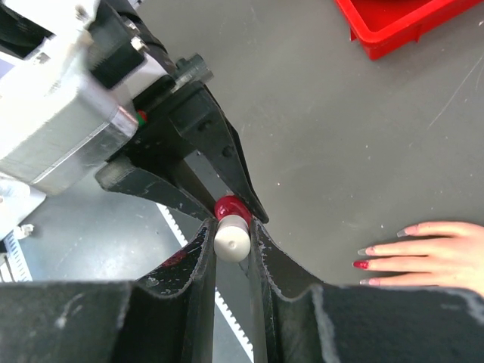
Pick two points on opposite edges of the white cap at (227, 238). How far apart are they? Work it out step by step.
True size ≈ 1.5 cm
Opposite edges: (215, 238), (249, 238)
Apparent size = 249 − 215 = 34 px
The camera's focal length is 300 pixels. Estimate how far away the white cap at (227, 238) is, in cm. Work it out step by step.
Distance = focal length × true size ÷ apparent size = 300 × 1.5 ÷ 34 = 13.2 cm
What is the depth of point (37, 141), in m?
0.087
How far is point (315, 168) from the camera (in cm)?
43.4
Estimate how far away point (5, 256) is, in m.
0.656
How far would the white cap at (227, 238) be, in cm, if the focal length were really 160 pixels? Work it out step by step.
Distance = focal length × true size ÷ apparent size = 160 × 1.5 ÷ 34 = 7.1 cm
